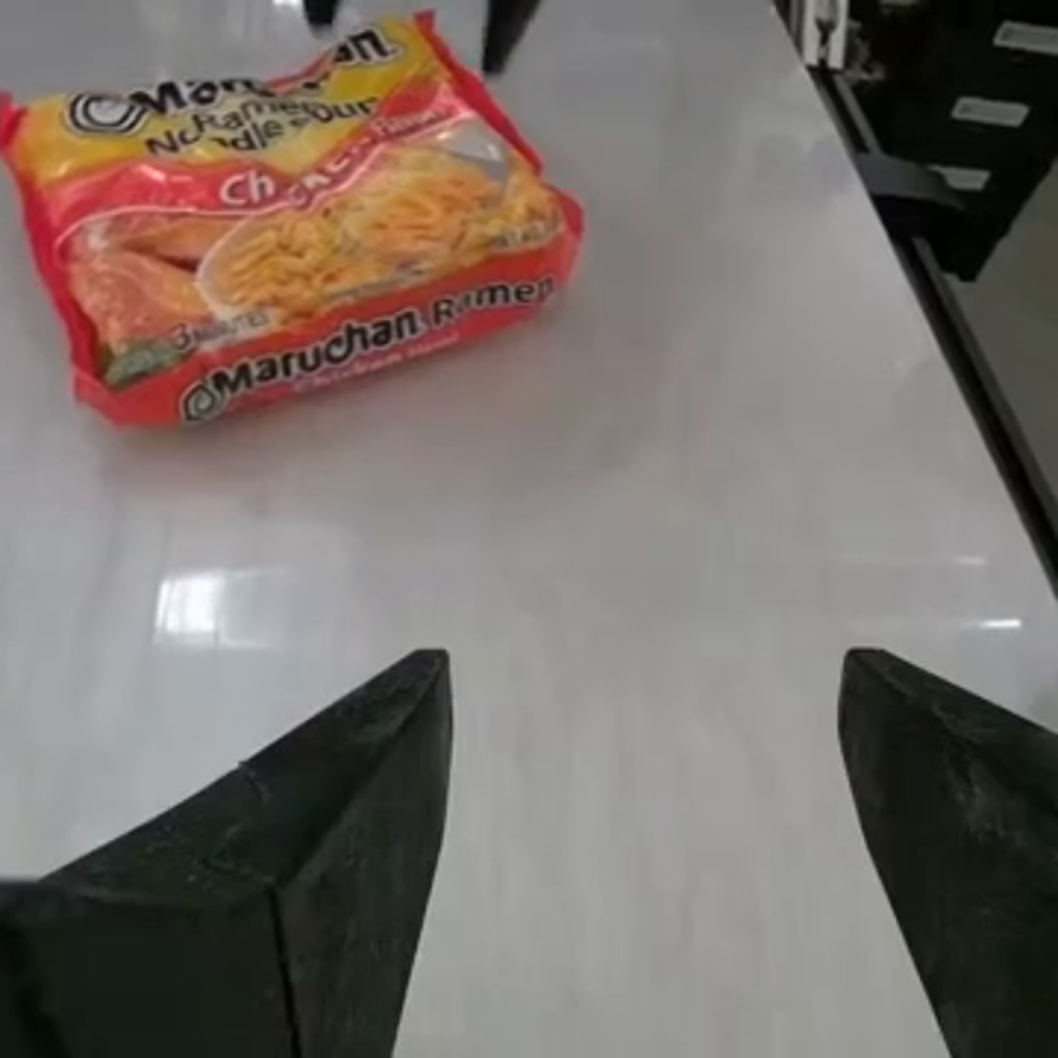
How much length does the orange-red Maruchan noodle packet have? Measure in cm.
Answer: The maximum extent of the orange-red Maruchan noodle packet is roughly 12.6 centimeters.
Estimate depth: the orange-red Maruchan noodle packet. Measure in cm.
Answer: The camera is separated from the orange-red Maruchan noodle packet by 23.3 centimeters.
